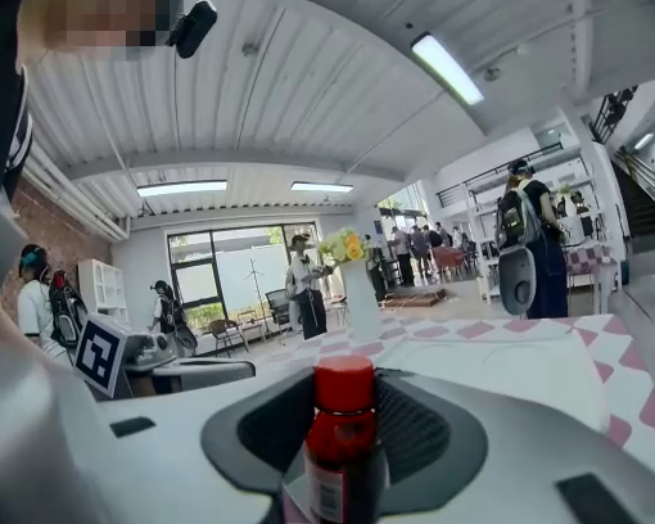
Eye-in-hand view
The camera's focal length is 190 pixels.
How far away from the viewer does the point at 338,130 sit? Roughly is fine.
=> Its depth is about 94 inches.
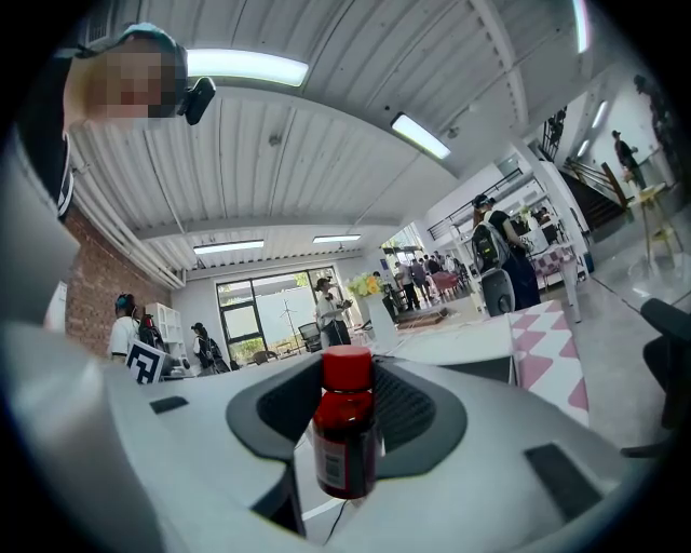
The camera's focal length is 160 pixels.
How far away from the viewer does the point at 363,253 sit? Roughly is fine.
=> Its depth is about 205 inches.
